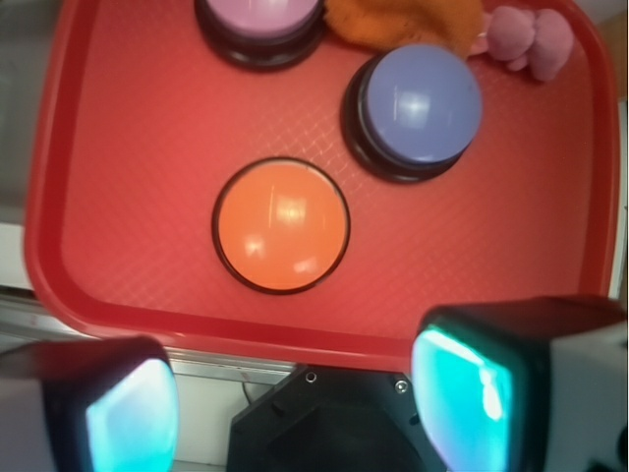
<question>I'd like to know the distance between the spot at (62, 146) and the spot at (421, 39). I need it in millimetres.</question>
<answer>241</answer>
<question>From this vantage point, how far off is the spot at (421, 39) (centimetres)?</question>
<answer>19.8</answer>
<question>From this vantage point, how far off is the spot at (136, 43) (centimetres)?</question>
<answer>20.7</answer>
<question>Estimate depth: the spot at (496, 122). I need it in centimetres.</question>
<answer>22.5</answer>
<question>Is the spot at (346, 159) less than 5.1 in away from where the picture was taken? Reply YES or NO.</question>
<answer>NO</answer>
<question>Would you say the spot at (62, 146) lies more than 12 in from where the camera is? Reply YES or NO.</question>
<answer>NO</answer>
